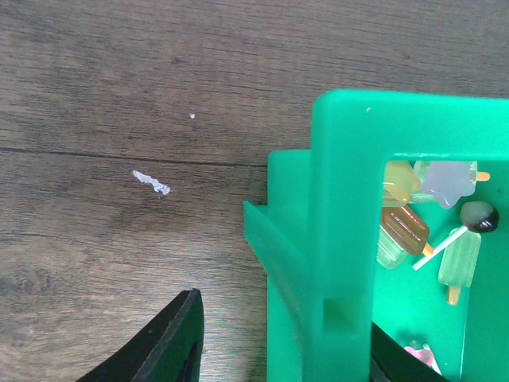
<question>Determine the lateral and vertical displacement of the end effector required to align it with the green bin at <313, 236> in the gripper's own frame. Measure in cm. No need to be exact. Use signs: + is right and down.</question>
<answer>[+1, -4]</answer>
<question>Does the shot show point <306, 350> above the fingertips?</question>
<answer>no</answer>
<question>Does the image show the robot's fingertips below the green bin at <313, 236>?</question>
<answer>yes</answer>
